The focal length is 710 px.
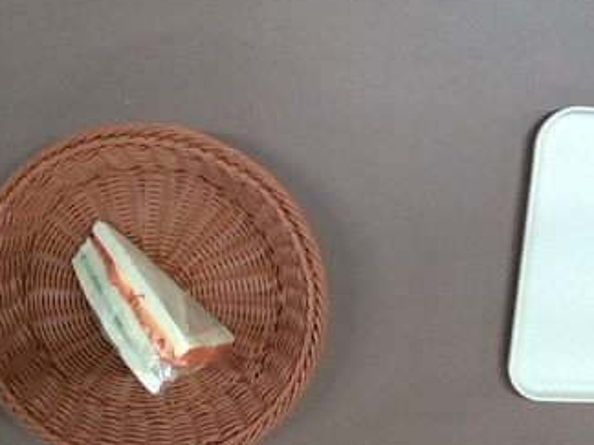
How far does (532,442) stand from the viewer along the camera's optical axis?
0.666 m

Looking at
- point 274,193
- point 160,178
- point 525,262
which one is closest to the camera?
point 274,193

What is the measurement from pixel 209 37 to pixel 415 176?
21.0 centimetres

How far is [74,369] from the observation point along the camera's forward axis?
0.618 meters

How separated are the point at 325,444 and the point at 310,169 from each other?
0.840ft

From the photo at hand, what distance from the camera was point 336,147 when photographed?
2.012ft

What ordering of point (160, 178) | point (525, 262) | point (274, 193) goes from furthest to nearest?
point (525, 262), point (160, 178), point (274, 193)

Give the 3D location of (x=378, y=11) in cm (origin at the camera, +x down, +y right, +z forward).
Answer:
(-17.5, 6.7, 59.7)

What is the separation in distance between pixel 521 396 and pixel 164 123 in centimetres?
40.8

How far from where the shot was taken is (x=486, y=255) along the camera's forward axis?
2.084 feet

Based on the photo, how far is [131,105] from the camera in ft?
1.962

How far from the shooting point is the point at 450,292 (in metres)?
0.639

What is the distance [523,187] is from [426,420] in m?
0.230

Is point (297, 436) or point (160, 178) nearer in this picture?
point (160, 178)

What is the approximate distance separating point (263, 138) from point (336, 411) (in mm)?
258

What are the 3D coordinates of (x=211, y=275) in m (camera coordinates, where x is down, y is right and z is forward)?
(0.046, -0.074, 0.614)

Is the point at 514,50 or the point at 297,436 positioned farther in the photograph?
the point at 297,436

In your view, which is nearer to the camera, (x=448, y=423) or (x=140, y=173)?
(x=140, y=173)

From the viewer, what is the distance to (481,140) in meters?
0.619

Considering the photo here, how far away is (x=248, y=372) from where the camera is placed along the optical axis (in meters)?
0.622

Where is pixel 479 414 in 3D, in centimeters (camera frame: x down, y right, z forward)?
(18.0, 17.0, 65.9)

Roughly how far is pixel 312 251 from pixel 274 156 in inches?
3.80

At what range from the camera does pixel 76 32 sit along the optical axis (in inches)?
23.09
